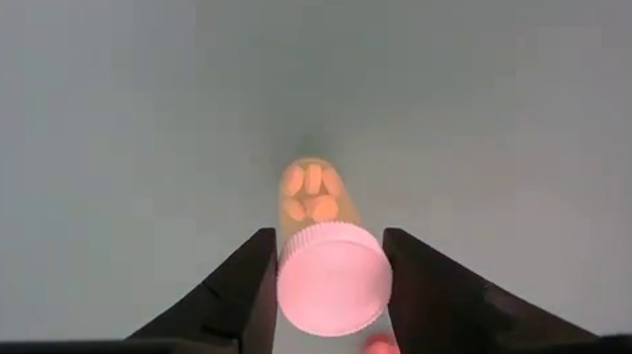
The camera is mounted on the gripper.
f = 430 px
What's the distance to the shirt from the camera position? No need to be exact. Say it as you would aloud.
shirt not found

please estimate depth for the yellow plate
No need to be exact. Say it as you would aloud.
yellow plate not visible

